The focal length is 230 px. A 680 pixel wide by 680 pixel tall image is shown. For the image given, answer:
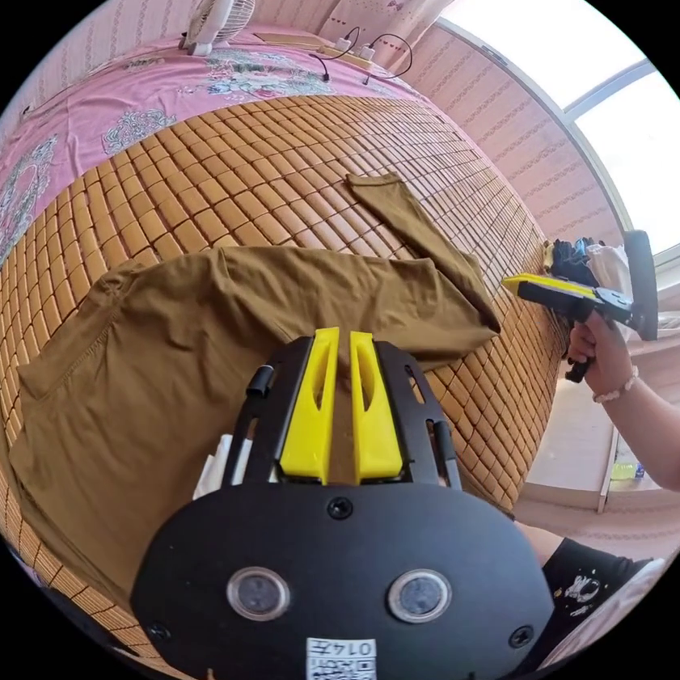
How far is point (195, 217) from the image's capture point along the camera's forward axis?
7.55 inches

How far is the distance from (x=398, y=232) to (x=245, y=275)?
0.21m

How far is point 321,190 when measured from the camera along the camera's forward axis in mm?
253

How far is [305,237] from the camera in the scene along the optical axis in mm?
233

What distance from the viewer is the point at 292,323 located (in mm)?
205

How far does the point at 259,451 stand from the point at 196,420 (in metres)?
0.14

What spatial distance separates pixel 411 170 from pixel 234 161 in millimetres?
300

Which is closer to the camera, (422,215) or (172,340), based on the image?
(172,340)

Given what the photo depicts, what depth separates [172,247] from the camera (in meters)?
0.18

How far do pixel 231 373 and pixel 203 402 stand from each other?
0.114ft

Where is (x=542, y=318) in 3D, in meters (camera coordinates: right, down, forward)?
(0.493, -0.045, 0.416)

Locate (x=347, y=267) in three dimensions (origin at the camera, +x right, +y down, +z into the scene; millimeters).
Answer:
(7, -78, 236)

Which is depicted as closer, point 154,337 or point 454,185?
point 154,337

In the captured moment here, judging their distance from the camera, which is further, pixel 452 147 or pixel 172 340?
pixel 452 147

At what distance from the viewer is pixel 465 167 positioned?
0.42m

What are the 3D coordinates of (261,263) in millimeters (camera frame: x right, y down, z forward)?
(-76, -72, 205)

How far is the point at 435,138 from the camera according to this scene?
411 mm

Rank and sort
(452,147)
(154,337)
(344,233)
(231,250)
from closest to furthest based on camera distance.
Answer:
(154,337), (231,250), (344,233), (452,147)

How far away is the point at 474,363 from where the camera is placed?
29.4cm

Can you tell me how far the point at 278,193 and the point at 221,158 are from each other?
0.325ft

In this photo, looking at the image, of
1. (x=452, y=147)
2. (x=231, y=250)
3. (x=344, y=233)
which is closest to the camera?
(x=231, y=250)

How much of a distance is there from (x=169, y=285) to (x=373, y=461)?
206mm

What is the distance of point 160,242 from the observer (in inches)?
6.90
